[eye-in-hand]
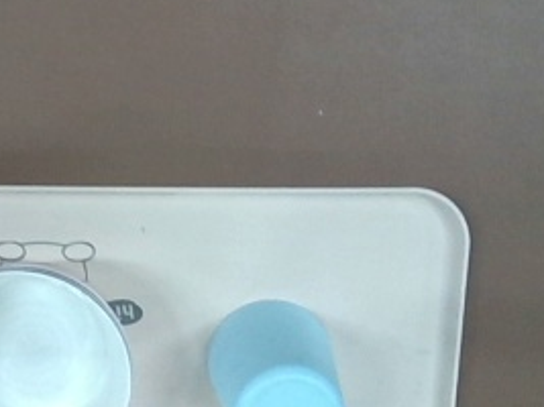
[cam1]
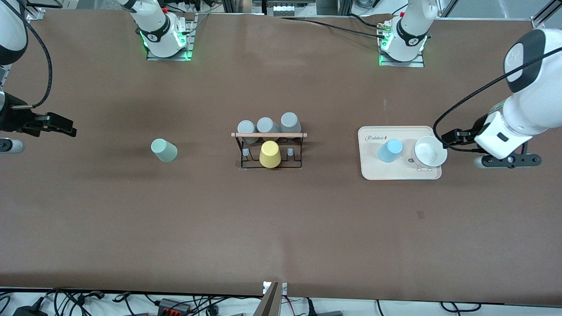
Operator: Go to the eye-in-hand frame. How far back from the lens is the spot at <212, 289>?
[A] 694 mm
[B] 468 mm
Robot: B
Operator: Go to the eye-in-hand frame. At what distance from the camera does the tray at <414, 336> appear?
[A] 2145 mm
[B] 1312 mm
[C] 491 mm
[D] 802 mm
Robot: C
